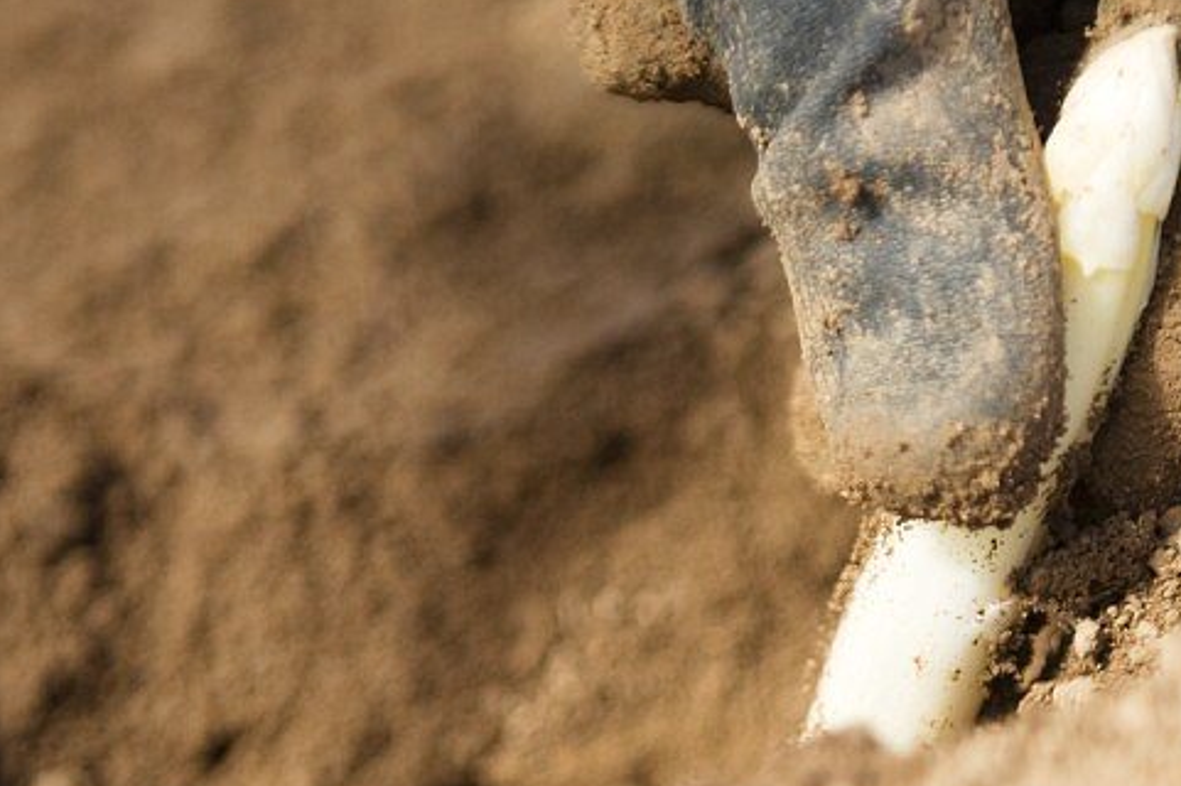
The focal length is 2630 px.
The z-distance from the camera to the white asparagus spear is 31.8 cm.
